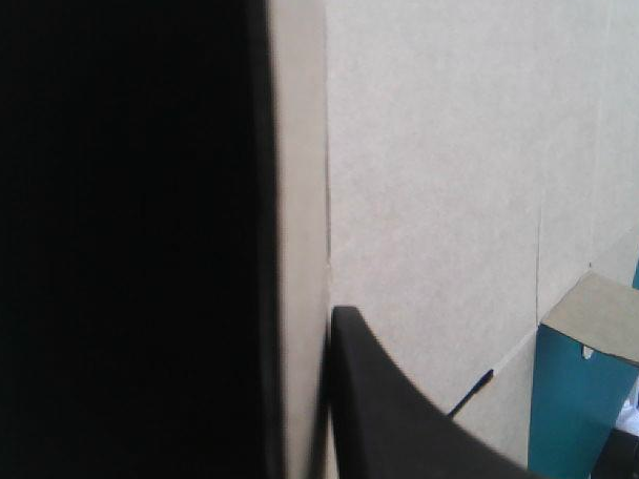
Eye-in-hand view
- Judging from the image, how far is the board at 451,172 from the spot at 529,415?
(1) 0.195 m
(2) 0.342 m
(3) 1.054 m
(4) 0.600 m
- (1)
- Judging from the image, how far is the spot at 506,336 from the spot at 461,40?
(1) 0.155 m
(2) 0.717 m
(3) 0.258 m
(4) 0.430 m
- (1)
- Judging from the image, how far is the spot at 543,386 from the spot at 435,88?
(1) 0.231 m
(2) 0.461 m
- (1)
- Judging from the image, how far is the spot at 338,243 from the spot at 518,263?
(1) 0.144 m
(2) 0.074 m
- (1)
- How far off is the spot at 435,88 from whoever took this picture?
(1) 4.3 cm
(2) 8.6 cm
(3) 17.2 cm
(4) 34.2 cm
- (3)
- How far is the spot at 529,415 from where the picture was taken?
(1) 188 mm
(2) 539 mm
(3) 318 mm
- (3)
